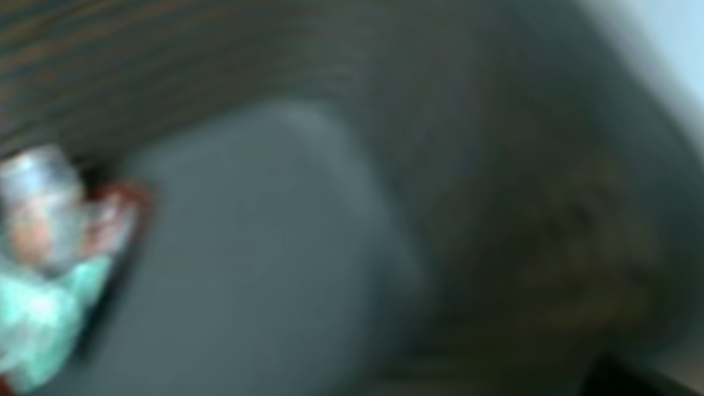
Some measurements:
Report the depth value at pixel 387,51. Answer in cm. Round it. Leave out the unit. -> 44
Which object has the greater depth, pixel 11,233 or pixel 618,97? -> pixel 11,233
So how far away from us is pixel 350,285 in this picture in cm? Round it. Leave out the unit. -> 49
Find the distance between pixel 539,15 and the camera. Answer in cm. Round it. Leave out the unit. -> 32
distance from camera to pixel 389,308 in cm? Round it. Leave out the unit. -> 49
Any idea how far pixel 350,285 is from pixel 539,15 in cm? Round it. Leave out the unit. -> 25
